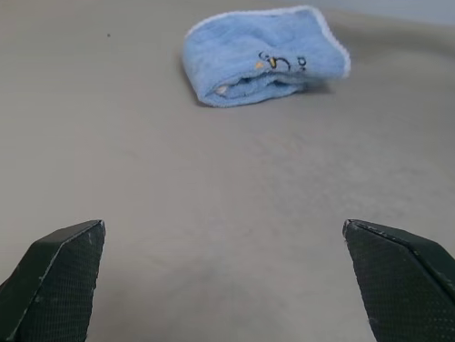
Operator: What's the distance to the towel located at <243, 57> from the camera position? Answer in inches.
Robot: 12.9 in.
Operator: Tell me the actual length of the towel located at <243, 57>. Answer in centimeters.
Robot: 15.3 cm.
